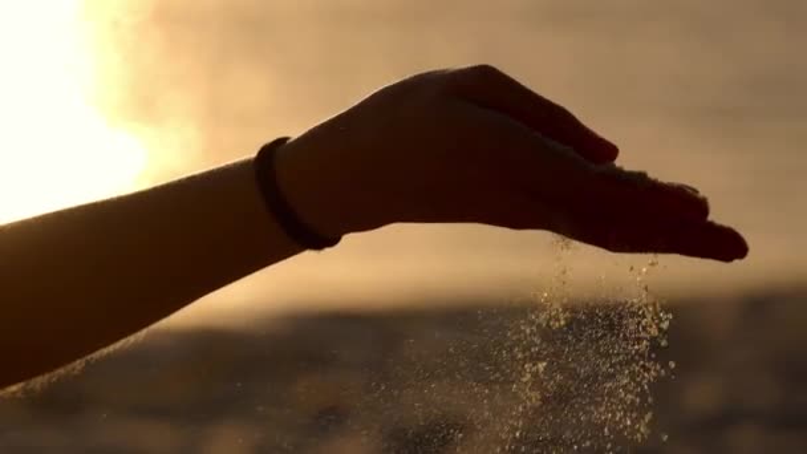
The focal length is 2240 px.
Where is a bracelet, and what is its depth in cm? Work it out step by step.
Location: (282, 201)
Opposite edges: (258, 151), (311, 248)
Apparent span = sqrt((311 - 258)^2 + (248 - 151)^2) = 111 px
Real span: about 4.2 cm
Distance = focal length * real span / apparent span = 2240 * 4.2 / 111 = 84.8 cm
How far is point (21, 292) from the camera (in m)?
0.88
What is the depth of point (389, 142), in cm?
80.9
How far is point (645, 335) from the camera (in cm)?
97.3
